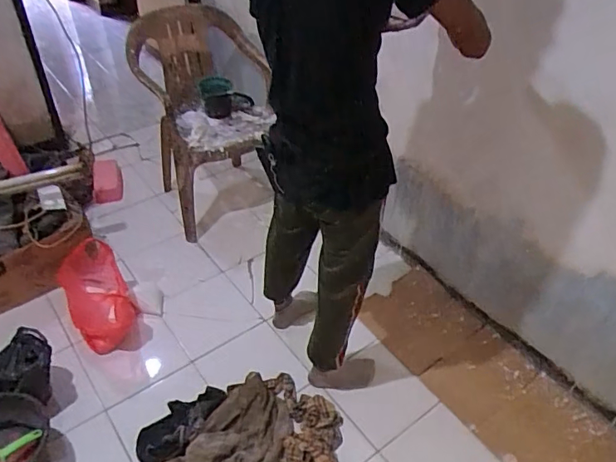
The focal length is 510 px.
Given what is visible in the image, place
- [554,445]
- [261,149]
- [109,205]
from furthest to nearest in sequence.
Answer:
[109,205] → [554,445] → [261,149]

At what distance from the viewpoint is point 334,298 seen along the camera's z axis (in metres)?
1.41

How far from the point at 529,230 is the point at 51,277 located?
5.450 feet

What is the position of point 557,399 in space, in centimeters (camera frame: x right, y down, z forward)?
(82.0, 55.2, 167.7)

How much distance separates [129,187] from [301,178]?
1610 mm

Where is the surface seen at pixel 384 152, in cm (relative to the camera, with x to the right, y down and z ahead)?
(17.6, -17.9, 116.7)

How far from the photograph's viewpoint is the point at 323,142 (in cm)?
119.8

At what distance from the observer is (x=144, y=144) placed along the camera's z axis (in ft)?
9.09

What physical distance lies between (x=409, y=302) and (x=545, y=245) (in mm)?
542

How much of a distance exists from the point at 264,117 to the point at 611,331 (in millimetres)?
1441

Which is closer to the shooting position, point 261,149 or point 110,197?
point 261,149

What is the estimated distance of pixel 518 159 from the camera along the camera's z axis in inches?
62.94

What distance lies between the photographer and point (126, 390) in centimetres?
173.2

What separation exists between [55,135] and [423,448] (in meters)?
2.21

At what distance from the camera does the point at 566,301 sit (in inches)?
62.96

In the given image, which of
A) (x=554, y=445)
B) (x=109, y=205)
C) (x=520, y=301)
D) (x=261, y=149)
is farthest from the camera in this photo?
(x=109, y=205)

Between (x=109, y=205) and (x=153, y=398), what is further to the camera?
(x=109, y=205)

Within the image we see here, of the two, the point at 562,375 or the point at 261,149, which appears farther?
the point at 562,375

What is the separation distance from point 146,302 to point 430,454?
3.749 ft

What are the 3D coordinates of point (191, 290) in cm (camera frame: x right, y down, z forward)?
(-46.0, 23.4, 201.5)

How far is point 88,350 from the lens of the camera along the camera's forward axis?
5.840 ft

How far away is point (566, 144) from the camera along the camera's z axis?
4.743ft

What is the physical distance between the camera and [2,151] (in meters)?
2.13
